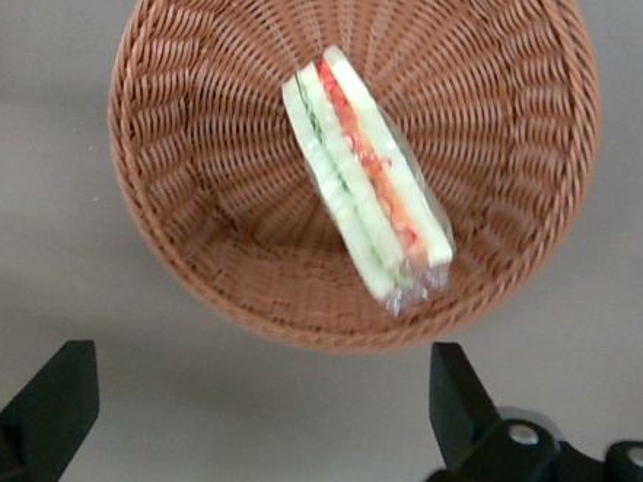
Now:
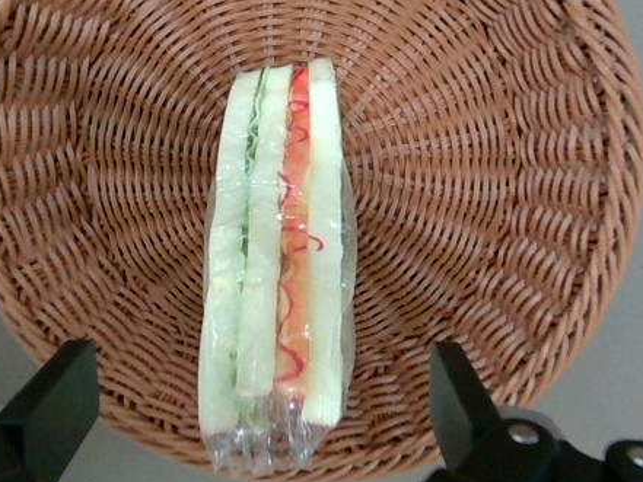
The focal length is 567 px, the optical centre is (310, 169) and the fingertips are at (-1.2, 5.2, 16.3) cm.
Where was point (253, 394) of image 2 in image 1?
[395, 263]
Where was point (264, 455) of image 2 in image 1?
[420, 293]
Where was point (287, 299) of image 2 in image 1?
[387, 203]
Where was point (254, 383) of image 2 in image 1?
[393, 257]
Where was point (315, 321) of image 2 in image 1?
[409, 207]
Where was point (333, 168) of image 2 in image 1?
[373, 112]
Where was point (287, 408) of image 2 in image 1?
[419, 261]
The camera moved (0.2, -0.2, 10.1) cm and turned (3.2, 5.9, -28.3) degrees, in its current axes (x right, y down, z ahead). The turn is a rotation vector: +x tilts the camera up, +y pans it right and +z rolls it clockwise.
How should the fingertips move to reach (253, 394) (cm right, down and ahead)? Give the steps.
In image 1: (395, 263)
Lens distortion: small
Without the rotation = (395, 263) rotated by (-3.2, -5.9, 28.3) degrees = (276, 309)
Disparity in y = 309 − 394 = -85 px
Pixels from centre = 309 − 169 = 140 px
Depth = (focal length × move down − pixels from centre × move ahead) ÷ disparity = (567 × (-0.2) − 140 × 10.1) ÷ (-85) = (-113.4 − 1414) ÷ (-85) = -1527.4 ÷ (-85) = 18.0 cm
Right of the camera = (x − centre x) × depth ÷ focal length = (253 − 310) × 18.0 ÷ 567 = -1.8 cm
Down from the camera = (y − centre y) × depth ÷ focal length = (394 − 169) × 18.0 ÷ 567 = 7.1 cm
From the fingertips = (right, down, depth) − fingertips = (-1.8, 7.1, 18.0) − (-1.2, 5.2, 16.3) = (-0.6, 1.9, 1.7) cm
Is that point where the fingertips would close? no
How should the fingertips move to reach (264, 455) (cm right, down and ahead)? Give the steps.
In image 1: (420, 293)
Lens distortion: small
Without the rotation = (420, 293) rotated by (-3.2, -5.9, 28.3) degrees = (284, 348)
Disparity in y = 348 − 455 = -107 px
Pixels from centre = 348 − 169 = 179 px
Depth = (focal length × move down − pixels from centre × move ahead) ÷ disparity = (567 × (-0.2) − 179 × 10.1) ÷ (-107) = (-113.4 − 1807.9) ÷ (-107) = -1921.3 ÷ (-107) = 18.0 cm
Right of the camera = (x − centre x) × depth ÷ focal length = (264 − 310) × 18.0 ÷ 567 = -1.5 cm
Down from the camera = (y − centre y) × depth ÷ focal length = (455 − 169) × 18.0 ÷ 567 = 9.1 cm
From the fingertips = (right, down, depth) − fingertips = (-1.5, 9.1, 18.0) − (-1.2, 5.2, 16.3) = (-0.3, 3.9, 1.7) cm
Is that point where the fingertips would close? no
